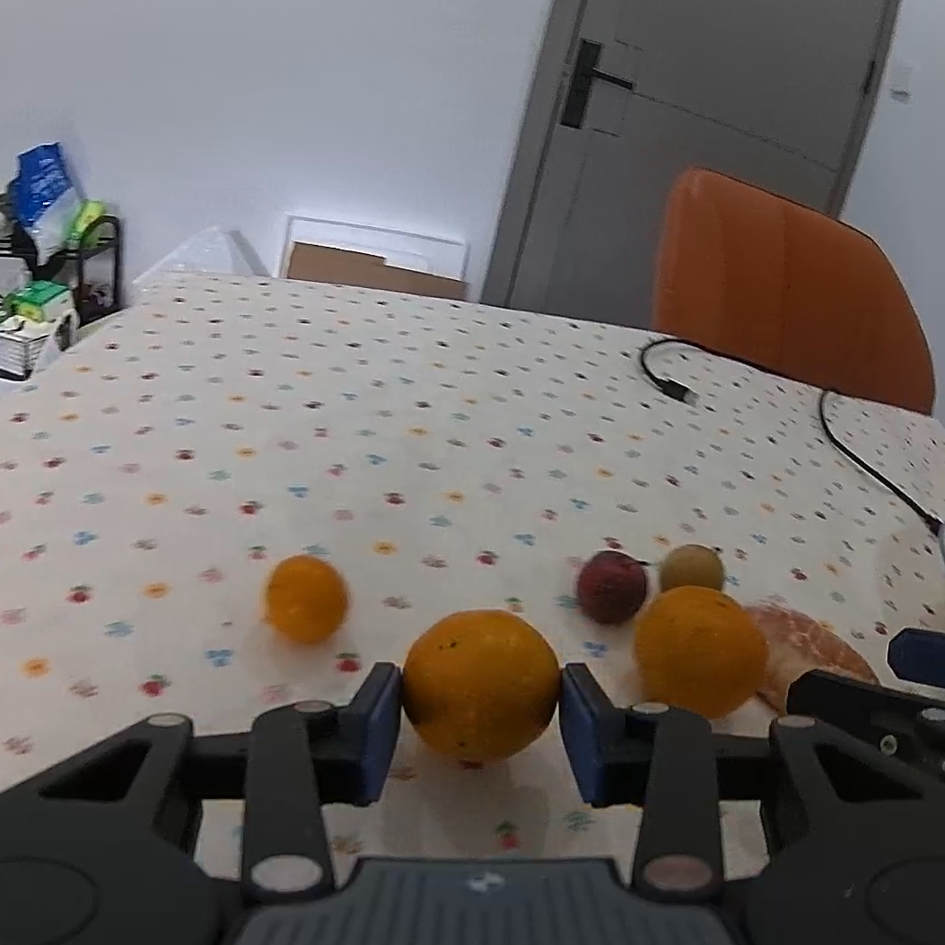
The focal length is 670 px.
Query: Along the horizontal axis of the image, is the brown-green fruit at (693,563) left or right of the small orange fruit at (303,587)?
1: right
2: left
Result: 1
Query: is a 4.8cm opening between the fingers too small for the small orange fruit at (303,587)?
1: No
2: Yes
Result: 1
